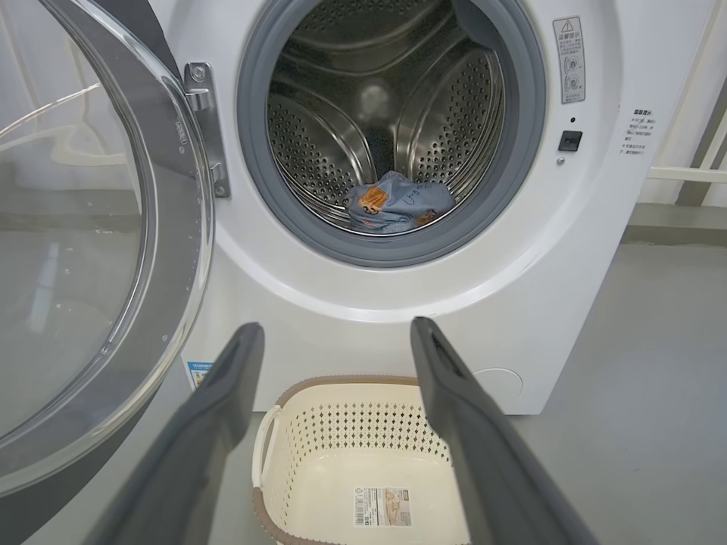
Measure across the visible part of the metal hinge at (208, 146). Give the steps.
Actual size: about 13.9 cm
Opposite edges: (195, 63), (216, 196)
Apparent size = sqrt((216 - 195)^2 + (196 - 63)^2) = 135 px
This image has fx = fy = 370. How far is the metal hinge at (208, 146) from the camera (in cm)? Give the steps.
Depth = focal length * actual size / apparent size = 370 * 13.9 / 135 = 38.1 cm
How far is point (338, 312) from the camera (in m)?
0.511
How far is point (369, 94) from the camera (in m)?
0.683
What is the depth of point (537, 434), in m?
0.603
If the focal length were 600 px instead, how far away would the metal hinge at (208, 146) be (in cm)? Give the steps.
Depth = focal length * actual size / apparent size = 600 * 13.9 / 135 = 61.8 cm
